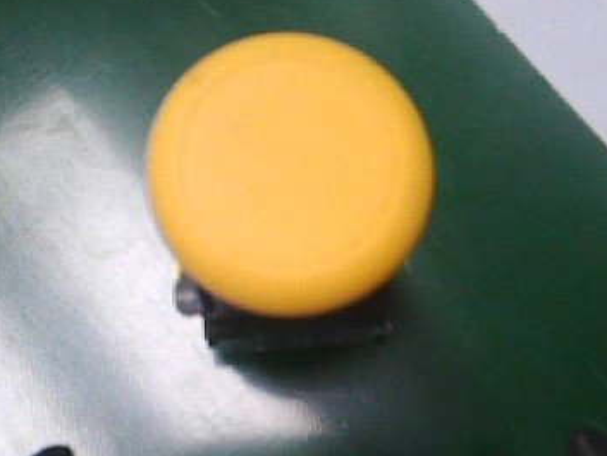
> Let me know the depth of the surface at x=515, y=403. Report lengths in mm.
177
> How long would a straight line from the surface at x=64, y=348 to the yellow button at x=293, y=172 be, in mm?
93
> Range to the yellow button at x=293, y=172, in mm?
108
> How far away from the viewer does the surface at x=26, y=195 sit, in mm?
189
> please estimate depth for the surface at x=64, y=348
Report lengths in mm.
180
> how far away is the surface at x=537, y=141 from the camera in this shot
Report lengths in mm.
192
> What's the depth to the surface at x=602, y=375, in mm?
179
> what depth is the surface at x=121, y=128 at
Report lengths in mm.
193
